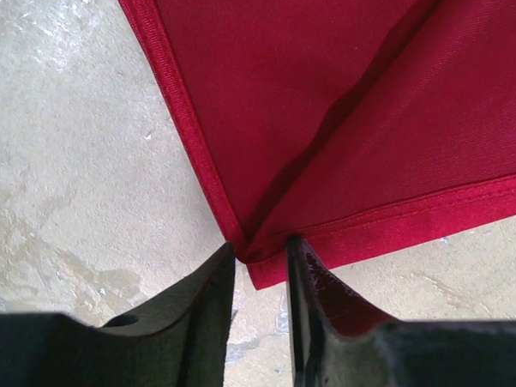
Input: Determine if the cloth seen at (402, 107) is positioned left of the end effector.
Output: no
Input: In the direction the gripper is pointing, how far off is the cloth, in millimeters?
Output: Close to 28 mm.
